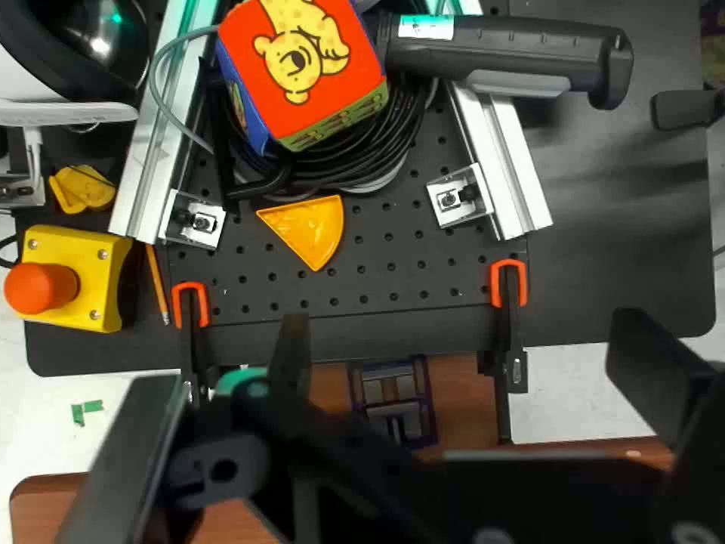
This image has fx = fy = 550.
Query: Estimate depth: the cart near (624, 249).
[A] 478 mm
[B] 1040 mm
[C] 101 mm
[D] 220 mm
Result: [A]
Query: Which is farther out, the surface at (40, 460) or the pegboard near (371, 264)?
[A] the surface at (40, 460)
[B] the pegboard near (371, 264)
Result: [A]
Query: Depth ordering question: the surface at (91, 378) in front of the surface at (354, 228) relative to the camera?
[A] No
[B] Yes
Result: [A]
Query: Camera distance of the surface at (381, 53)?
[A] 1402 mm
[B] 923 mm
[C] 400 mm
[D] 608 mm
Result: [C]
Query: what depth is the surface at (637, 366) at
[A] 81 mm
[B] 146 mm
Result: [B]
